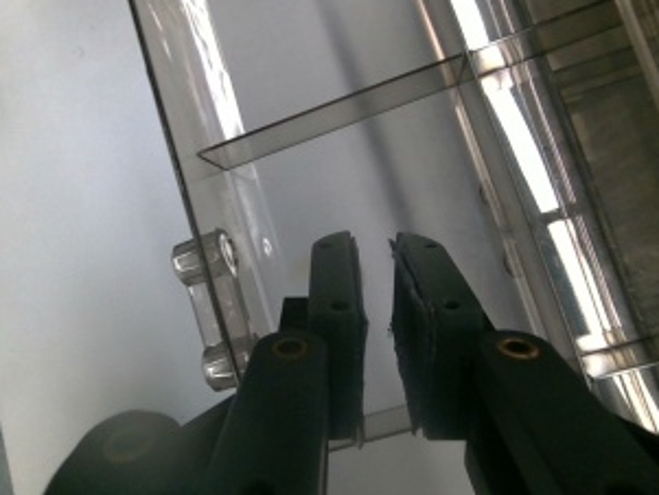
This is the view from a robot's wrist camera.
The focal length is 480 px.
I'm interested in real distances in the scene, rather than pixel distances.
how far away is the spot at pixel [132, 202] from the spot at pixel [195, 44]
=> Roughly 0.071 m.
Compute the depth of the spot at pixel [132, 202] in camera coordinates.
=> Roughly 0.198 m.
So how far away from us is the spot at pixel [195, 44] in this picture?
=> Roughly 0.199 m.
Distance of the spot at pixel [357, 237] from the lens?
=> Roughly 0.186 m.
Estimate, in the real 3D scene, the distance from the spot at pixel [143, 325] to the spot at pixel [110, 390].
=> Roughly 0.030 m.
What is the depth value of the spot at pixel [110, 390]?
=> Roughly 0.195 m.
